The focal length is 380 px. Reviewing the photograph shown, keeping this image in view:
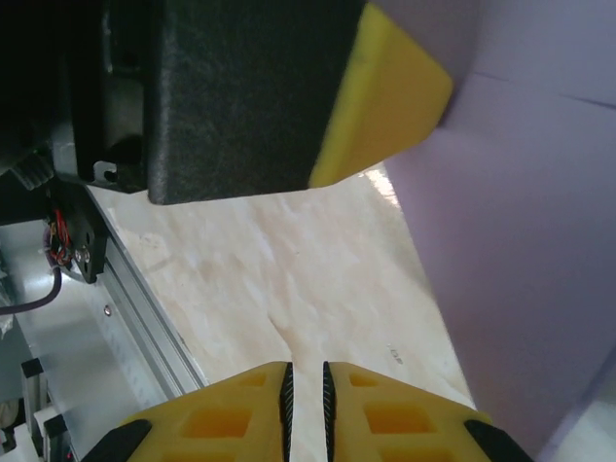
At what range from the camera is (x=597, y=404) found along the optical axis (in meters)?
0.087

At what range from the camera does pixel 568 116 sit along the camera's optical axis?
0.080 m

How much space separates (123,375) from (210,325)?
7.38 inches

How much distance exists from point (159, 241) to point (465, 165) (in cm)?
18.6

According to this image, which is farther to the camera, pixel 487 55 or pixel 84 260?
pixel 84 260

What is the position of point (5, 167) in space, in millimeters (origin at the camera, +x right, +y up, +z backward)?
(-56, 12, -70)

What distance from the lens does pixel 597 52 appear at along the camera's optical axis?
0.246 ft

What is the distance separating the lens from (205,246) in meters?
0.192

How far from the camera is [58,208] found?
1.065ft

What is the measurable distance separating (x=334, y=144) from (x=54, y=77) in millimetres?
52

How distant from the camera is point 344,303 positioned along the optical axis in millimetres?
136

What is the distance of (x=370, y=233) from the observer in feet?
0.399

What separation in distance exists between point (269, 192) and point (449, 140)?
0.051 m

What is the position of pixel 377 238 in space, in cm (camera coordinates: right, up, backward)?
(2.2, -0.2, -12.0)

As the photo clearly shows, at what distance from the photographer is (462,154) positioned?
0.097m

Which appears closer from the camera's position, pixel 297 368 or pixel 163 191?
pixel 163 191

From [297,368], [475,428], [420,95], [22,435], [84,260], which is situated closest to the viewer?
[475,428]

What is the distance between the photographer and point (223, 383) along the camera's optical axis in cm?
7.7

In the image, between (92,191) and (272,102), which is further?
(92,191)

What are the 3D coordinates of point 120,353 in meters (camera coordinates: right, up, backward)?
(-0.163, -0.106, -0.327)

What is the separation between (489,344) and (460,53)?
0.075 m

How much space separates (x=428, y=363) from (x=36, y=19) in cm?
12.3

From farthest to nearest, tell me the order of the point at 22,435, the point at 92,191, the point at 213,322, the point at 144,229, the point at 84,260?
the point at 22,435, the point at 84,260, the point at 92,191, the point at 144,229, the point at 213,322
